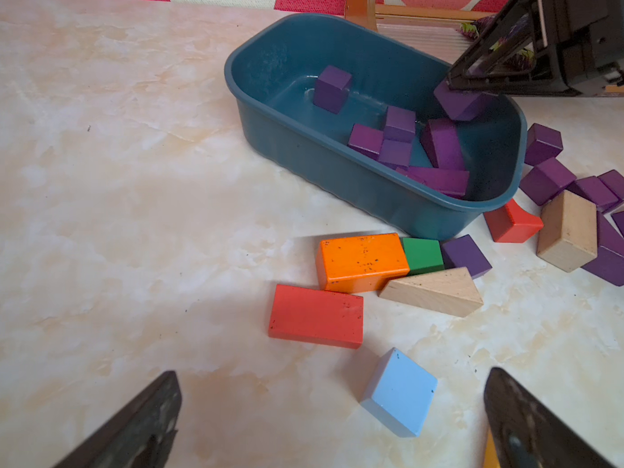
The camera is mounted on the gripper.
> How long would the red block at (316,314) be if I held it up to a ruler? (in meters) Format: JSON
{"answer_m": 0.059}
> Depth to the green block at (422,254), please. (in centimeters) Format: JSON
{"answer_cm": 22.7}
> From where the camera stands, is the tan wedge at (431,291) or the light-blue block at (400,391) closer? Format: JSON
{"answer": "light-blue block"}
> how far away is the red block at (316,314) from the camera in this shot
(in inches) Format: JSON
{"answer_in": 7.6}
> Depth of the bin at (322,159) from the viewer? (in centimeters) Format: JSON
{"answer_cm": 23.0}
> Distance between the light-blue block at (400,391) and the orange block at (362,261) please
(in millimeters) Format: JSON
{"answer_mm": 74}
